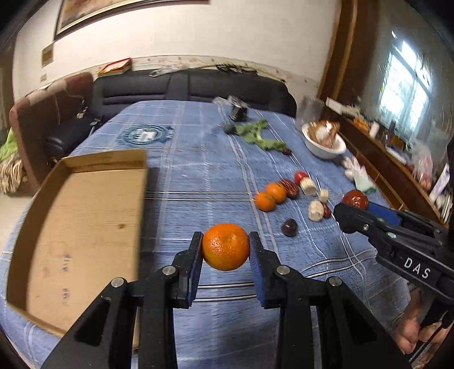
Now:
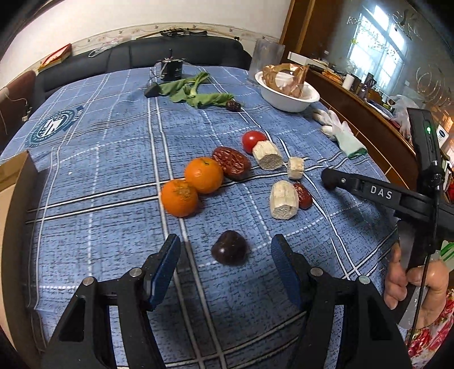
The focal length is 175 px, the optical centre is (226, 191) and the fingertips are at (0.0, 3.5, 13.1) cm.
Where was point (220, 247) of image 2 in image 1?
[287, 225]
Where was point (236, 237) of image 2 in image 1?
[294, 223]
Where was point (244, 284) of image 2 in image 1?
[295, 246]
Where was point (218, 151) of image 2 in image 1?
[283, 181]
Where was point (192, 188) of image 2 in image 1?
[273, 198]
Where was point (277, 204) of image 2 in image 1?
[312, 212]
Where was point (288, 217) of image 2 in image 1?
[318, 220]
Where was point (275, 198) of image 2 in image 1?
[311, 209]
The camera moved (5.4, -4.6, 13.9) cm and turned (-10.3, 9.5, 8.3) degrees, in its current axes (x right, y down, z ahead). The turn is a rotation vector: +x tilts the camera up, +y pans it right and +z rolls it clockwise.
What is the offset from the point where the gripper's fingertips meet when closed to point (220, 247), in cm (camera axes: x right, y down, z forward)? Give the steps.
In image 1: (287, 225)
Lens distortion: small
Corrected for the turn = (287, 225) rotated by (10.3, -9.5, -8.3) degrees = (257, 186)
Disparity in y = 186 - 247 = -61 px
Pixels from centre = 186 - 191 = -5 px
Depth = (focal length * move down - pixels from centre * move ahead) / disparity = (175 * (-4.6) - (-5) * 13.9) / (-61) = (-805 - (-69.5)) / (-61) = -735.5 / (-61) = 12.1 cm
Right of the camera: about -0.4 cm
Down from the camera: about 4.1 cm
Offset = (right, down, depth) - fingertips = (-0.4, 4.1, 12.1) - (0.0, 3.5, 13.1) = (-0.4, 0.6, -1.0) cm
Would closing now pinch that exact spot? yes
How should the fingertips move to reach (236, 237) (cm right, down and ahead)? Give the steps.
In image 1: (294, 223)
Lens distortion: small
Corrected for the turn = (294, 223) rotated by (10.3, -9.5, -8.3) degrees = (263, 183)
Disparity in y = 183 - 237 = -54 px
Pixels from centre = 183 - 191 = -8 px
Depth = (focal length * move down - pixels from centre * move ahead) / disparity = (175 * (-4.6) - (-8) * 13.9) / (-54) = (-805 - (-111.2)) / (-54) = -693.8 / (-54) = 12.8 cm
Right of the camera = (x - centre x) * depth / focal length = (236 - 226) * 12.8 / 175 = 0.7 cm
Down from the camera = (y - centre y) * depth / focal length = (237 - 191) * 12.8 / 175 = 3.4 cm
Offset = (right, down, depth) - fingertips = (0.7, 3.4, 12.8) - (0.0, 3.5, 13.1) = (0.7, -0.1, -0.3) cm
Would closing now pinch that exact spot? yes
